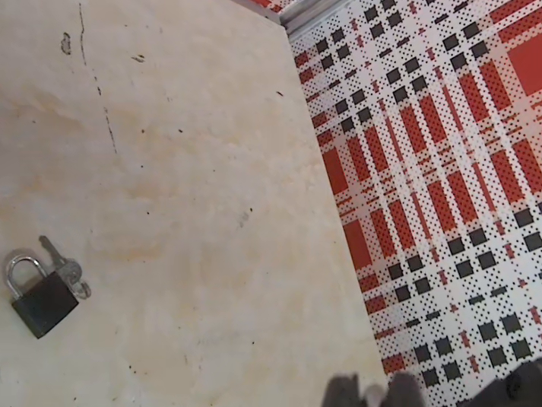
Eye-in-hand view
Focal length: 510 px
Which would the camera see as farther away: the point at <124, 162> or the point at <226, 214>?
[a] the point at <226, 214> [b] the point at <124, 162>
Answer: [a] the point at <226, 214>
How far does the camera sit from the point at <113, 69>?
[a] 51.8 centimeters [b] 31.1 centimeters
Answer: [a] 51.8 centimeters
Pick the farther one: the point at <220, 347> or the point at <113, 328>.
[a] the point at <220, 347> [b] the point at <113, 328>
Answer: [a] the point at <220, 347>
